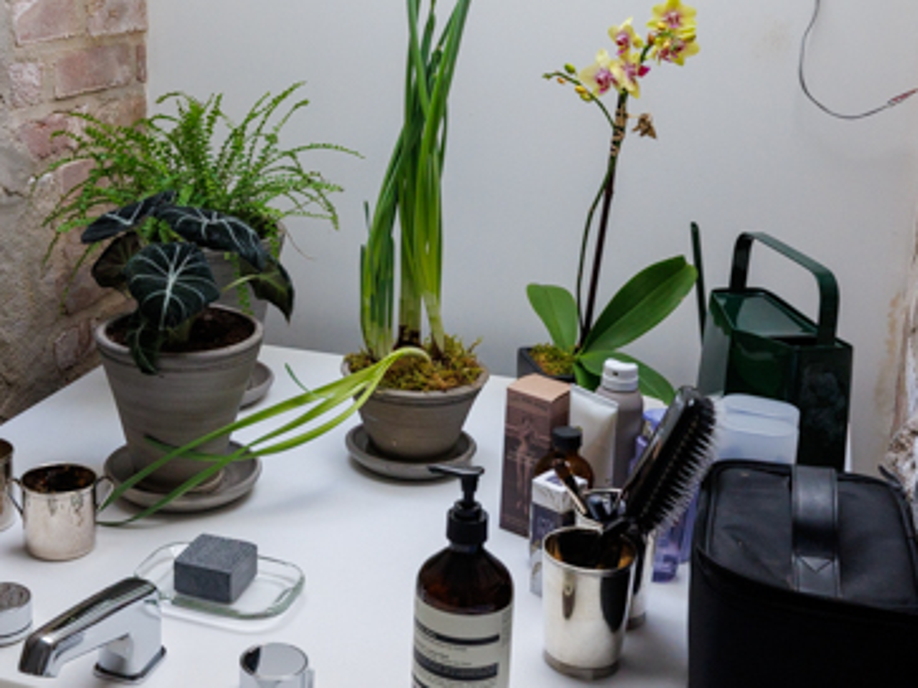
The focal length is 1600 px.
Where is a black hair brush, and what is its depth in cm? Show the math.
Location: (667, 470)
Edge pixels: (629, 540), (707, 399)
Apparent size = √((707 − 629)² + (540 − 399)²) = 161 px
True size ≈ 12.3 cm
Distance = focal length × true size / apparent size = 1600 × 12.3 / 161 = 122.2 cm
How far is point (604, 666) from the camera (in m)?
1.202
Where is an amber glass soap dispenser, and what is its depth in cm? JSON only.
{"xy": [462, 621], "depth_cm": 110.7}
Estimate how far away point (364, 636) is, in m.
1.256
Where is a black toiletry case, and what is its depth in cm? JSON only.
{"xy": [813, 621], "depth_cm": 101.6}
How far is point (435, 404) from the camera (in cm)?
149.3
